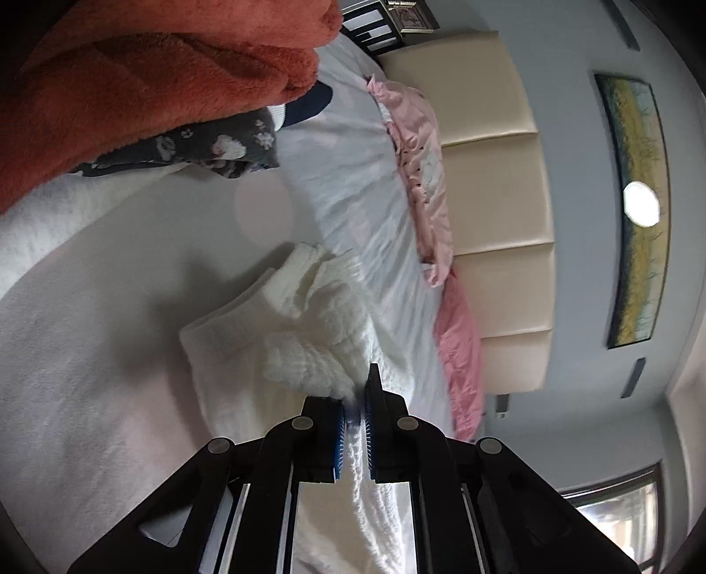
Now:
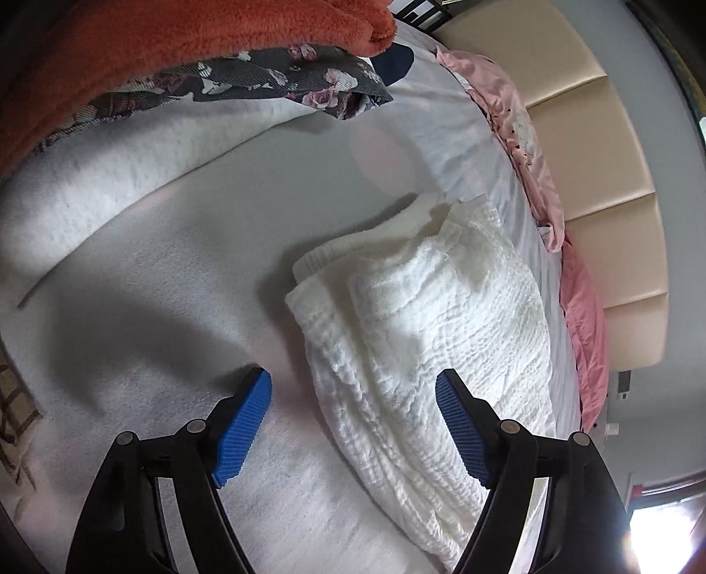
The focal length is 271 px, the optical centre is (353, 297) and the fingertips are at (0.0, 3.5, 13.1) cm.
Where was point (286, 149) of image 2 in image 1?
[171, 202]
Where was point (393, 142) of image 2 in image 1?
[281, 188]
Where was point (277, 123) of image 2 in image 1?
[168, 172]
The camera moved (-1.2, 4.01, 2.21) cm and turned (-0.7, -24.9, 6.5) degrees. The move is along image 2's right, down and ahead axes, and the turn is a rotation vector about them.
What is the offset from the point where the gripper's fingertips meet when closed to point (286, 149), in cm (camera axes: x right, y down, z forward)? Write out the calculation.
Same point in image 1: (171, 202)
Lens distortion: too large to triangulate
Depth by eye ~ 14.5 cm
Right of the camera ~ -4.1 cm
Down from the camera ~ -9.1 cm
Offset = (right, down, depth) - fingertips = (-4.1, -9.1, 14.5) - (0.0, 3.5, 13.1) = (-4.1, -12.6, 1.4) cm
Is that point where the fingertips would close? no
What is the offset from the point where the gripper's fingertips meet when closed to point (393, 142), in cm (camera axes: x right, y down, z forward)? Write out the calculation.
Same point in image 1: (281, 188)
Lens distortion: too large to triangulate
Depth by eye ~ 21.8 cm
Right of the camera ~ 3.7 cm
Down from the camera ~ -14.2 cm
Offset = (right, down, depth) - fingertips = (3.7, -14.2, 21.8) - (0.0, 3.5, 13.1) = (3.7, -17.7, 8.7) cm
Is that point where the fingertips would close? no
